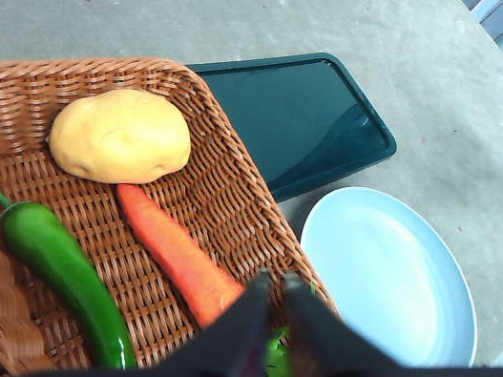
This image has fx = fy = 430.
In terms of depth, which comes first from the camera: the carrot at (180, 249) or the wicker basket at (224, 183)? The carrot sits closer.
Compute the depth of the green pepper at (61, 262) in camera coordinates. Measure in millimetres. It's about 250 mm away.
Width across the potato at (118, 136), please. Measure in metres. 0.063 m or so.
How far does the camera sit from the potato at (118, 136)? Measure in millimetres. About 279 mm from the camera.
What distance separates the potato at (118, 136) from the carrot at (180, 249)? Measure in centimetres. approx 8.4 cm
